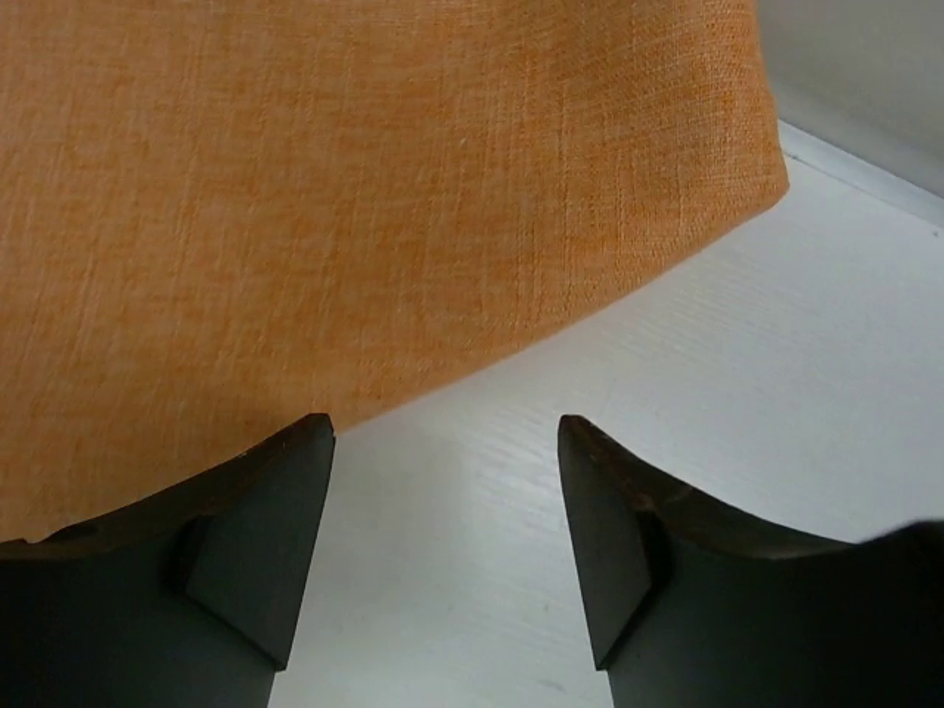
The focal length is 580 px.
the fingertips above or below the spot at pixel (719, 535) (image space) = Above
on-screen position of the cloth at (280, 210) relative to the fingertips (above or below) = Above
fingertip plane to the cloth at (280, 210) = 11 centimeters
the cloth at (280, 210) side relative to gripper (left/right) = Left
